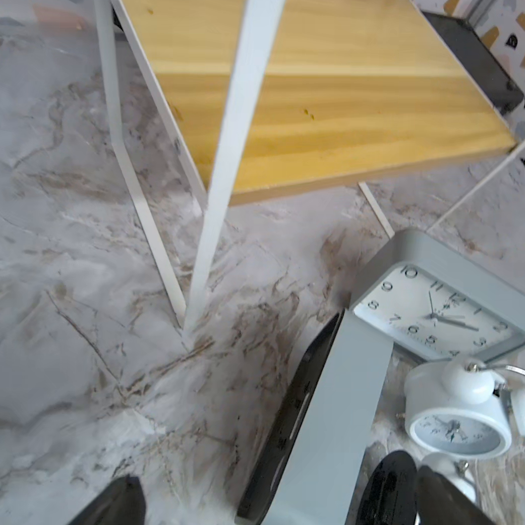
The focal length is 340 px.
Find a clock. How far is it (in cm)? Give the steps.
Pixel: (445, 308)
Endpoints: (367, 263), (515, 351)
Size in the image = sqrt((515 - 367)**2 + (351 - 263)**2) = 172 px
Real size ~ 15.3 cm
Depth = focal length * real size / size in the image = 340 * 15.3 / 172 = 30.2 cm
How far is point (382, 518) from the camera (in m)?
0.243
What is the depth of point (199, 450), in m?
0.261
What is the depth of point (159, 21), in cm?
19.2
